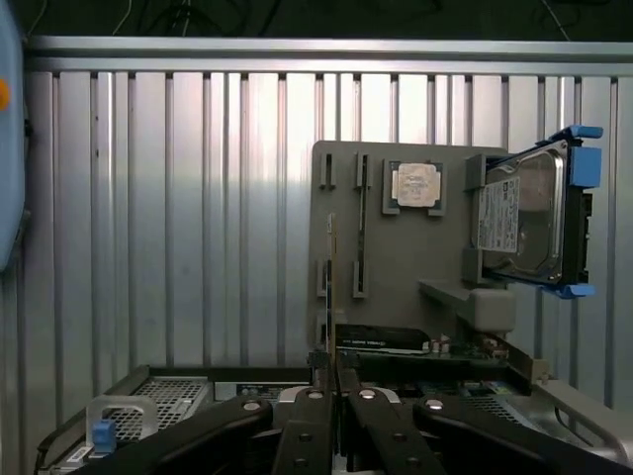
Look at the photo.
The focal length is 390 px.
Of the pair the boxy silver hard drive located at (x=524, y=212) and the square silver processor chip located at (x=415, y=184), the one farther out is the square silver processor chip.
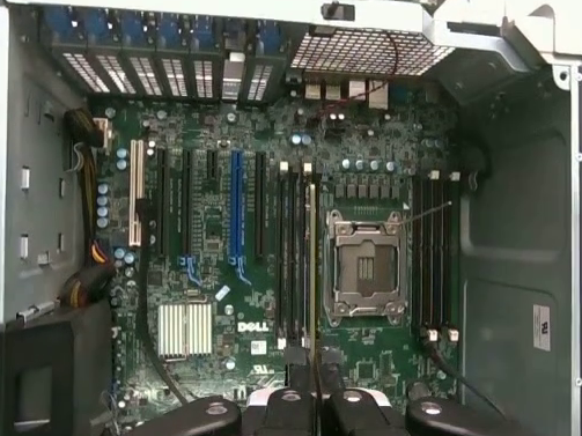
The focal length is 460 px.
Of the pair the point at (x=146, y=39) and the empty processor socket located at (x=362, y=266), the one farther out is the empty processor socket located at (x=362, y=266).
